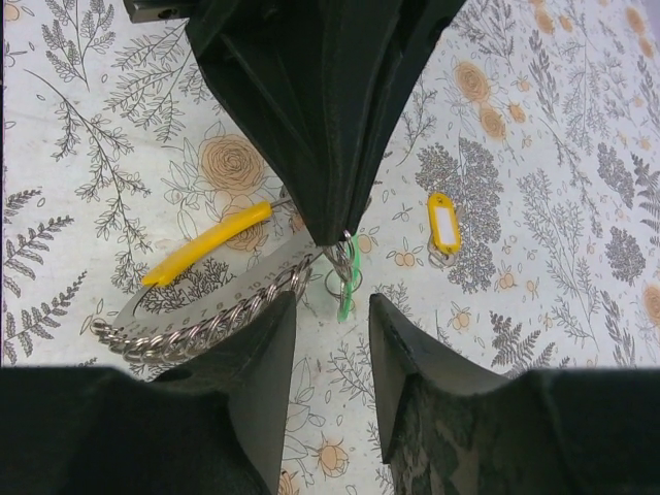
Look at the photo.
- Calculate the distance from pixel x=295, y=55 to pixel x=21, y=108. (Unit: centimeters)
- The distance is about 17.4 centimeters.
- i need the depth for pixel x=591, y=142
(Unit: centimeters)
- Estimated at 41.5 centimeters.
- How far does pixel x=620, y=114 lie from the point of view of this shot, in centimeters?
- The camera is 45.2 centimeters from pixel x=620, y=114.
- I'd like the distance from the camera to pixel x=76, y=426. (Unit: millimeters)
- Approximately 32 millimeters.
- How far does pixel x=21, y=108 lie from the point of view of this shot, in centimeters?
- 20.4 centimeters from the camera.
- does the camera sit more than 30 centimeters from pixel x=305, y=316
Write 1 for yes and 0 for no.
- 0
